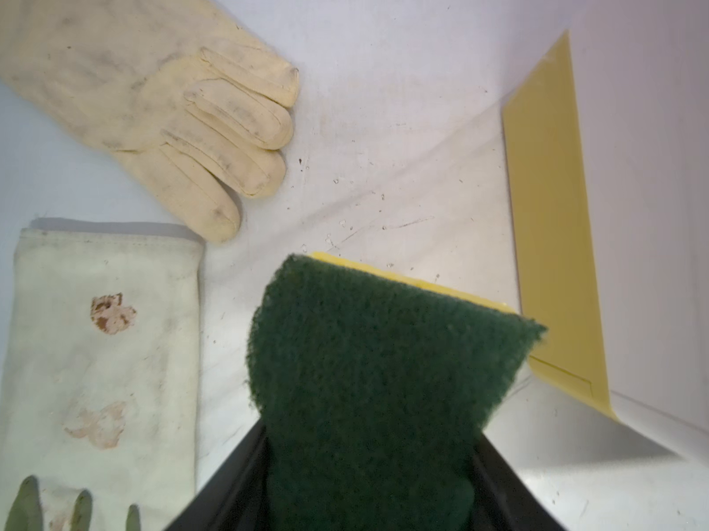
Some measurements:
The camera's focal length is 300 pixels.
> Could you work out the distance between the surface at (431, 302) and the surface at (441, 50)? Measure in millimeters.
Approximately 233 mm
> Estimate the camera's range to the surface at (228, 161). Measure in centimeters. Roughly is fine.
Approximately 22 cm
